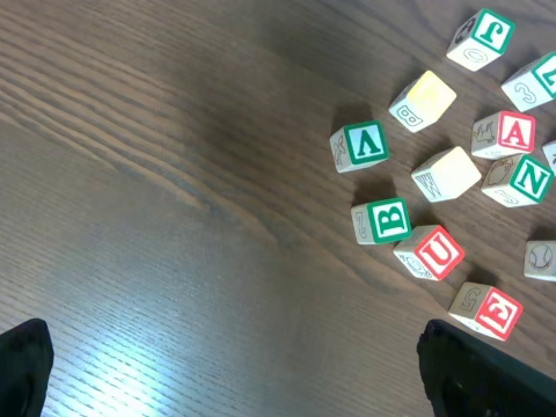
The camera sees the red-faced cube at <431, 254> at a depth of 27.3cm.
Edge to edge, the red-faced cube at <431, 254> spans 4.0cm.
